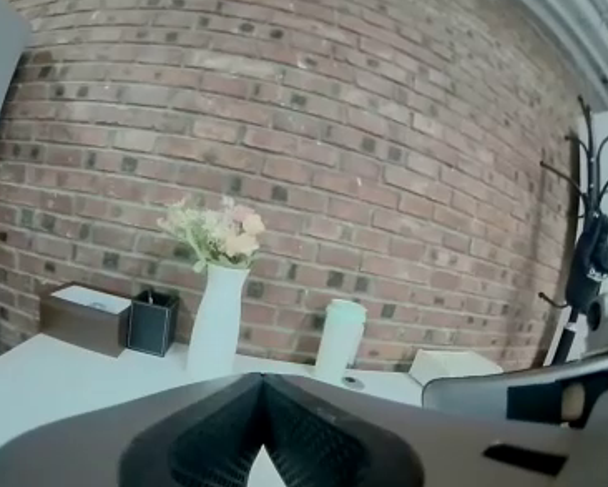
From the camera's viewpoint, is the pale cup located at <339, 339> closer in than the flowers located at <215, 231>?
nope
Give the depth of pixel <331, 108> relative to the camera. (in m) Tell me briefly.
Pixel <331, 108> appears at a camera distance of 0.591 m.
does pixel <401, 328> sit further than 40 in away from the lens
nope
